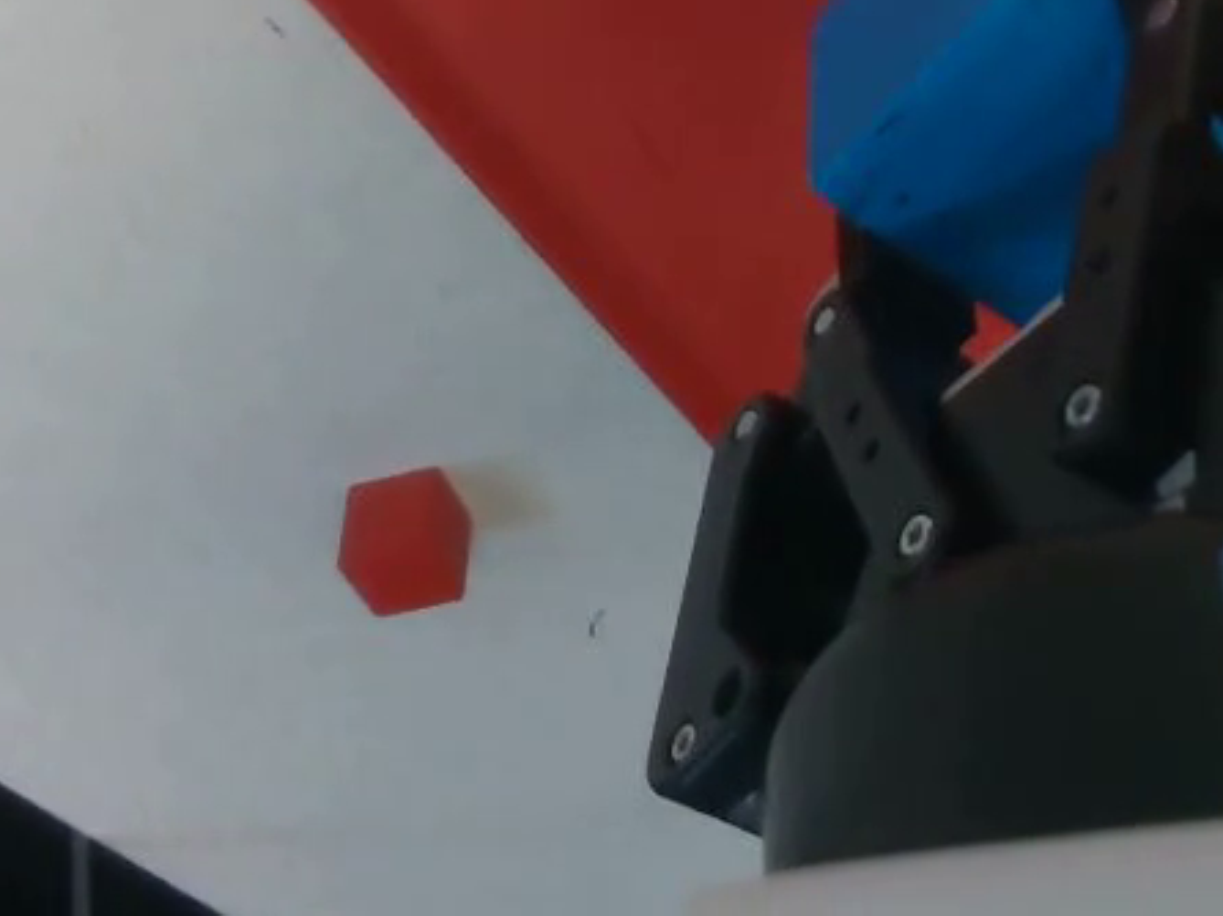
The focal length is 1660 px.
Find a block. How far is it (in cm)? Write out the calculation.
Pixel: (409, 530)
Endpoints: (339, 557), (470, 528)
Apparent size = √((470 − 339)² + (557 − 528)²) = 134 px
Real size ≈ 4.1 cm
Depth = focal length × real size / apparent size = 1660 × 4.1 / 134 = 50.8 cm
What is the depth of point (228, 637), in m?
0.55
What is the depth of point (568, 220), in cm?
43.3
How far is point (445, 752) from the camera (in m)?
0.61
